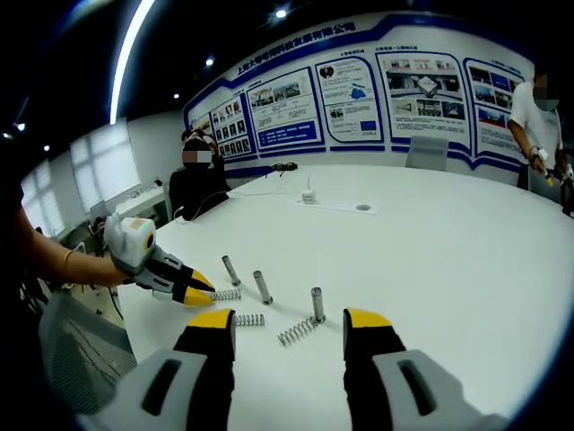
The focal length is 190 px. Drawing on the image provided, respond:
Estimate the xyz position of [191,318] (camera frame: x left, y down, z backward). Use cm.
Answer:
(15.8, 15.4, -24.4)

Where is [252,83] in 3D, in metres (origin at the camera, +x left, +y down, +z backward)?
(0.588, -2.146, -2.315)

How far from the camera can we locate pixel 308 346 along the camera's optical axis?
0.188 metres

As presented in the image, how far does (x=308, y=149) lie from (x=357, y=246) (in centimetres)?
232.7

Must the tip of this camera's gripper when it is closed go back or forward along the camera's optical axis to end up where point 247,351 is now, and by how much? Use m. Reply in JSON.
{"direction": "forward", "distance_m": 0.064}

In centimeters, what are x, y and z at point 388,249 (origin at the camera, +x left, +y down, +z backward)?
(-18.6, 5.1, -31.9)

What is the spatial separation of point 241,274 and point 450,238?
43.7 centimetres

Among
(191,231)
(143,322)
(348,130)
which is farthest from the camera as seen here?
(348,130)

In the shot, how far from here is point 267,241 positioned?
1.398 ft

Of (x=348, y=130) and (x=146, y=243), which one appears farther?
(x=348, y=130)

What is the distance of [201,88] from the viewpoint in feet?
9.664

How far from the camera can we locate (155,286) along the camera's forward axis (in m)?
0.211

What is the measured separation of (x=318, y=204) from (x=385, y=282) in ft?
1.173

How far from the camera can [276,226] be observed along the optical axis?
487 millimetres

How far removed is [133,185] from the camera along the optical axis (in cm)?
313.3

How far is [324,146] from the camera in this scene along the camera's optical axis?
2.271m

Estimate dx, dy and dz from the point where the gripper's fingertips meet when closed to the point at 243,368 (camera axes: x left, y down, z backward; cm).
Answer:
(5.9, 11.0, -4.1)

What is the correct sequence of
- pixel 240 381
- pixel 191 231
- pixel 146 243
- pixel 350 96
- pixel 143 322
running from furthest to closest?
1. pixel 350 96
2. pixel 191 231
3. pixel 143 322
4. pixel 146 243
5. pixel 240 381

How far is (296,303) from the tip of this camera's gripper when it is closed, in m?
0.139

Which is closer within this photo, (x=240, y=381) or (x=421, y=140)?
(x=240, y=381)

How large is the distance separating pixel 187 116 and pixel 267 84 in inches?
106.71

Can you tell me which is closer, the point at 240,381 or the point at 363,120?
the point at 240,381

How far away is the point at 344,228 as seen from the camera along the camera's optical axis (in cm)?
41.7

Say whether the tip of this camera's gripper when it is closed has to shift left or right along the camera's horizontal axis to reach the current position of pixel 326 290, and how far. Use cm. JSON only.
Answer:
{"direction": "right", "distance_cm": 4.9}

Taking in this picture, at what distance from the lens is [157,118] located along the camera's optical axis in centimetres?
324.4

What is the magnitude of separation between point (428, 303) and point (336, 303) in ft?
0.443

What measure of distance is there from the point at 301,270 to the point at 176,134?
16.555 feet
